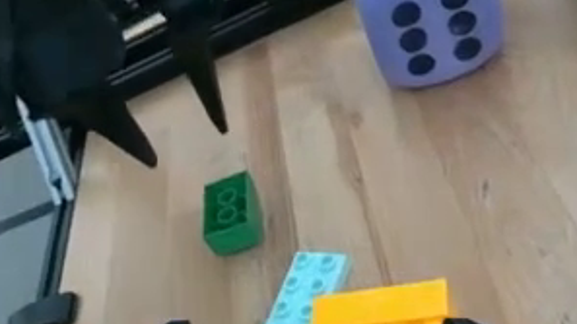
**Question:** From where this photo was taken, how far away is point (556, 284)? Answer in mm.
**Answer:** 293 millimetres

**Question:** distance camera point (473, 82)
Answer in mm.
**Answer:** 413 millimetres

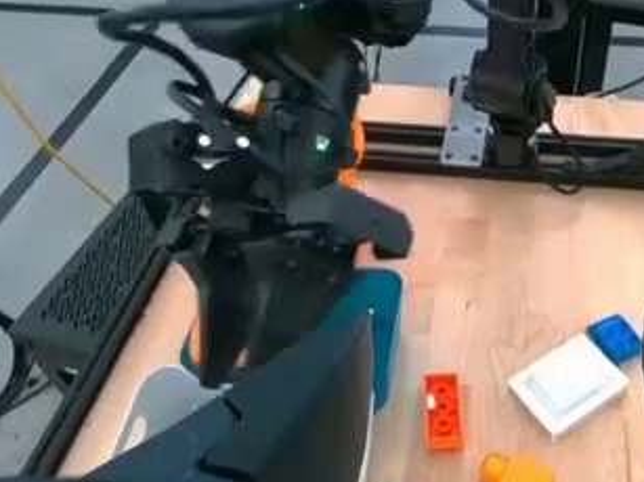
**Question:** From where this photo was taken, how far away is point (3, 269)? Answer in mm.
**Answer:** 1999 millimetres

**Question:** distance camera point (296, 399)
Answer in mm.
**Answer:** 76 millimetres

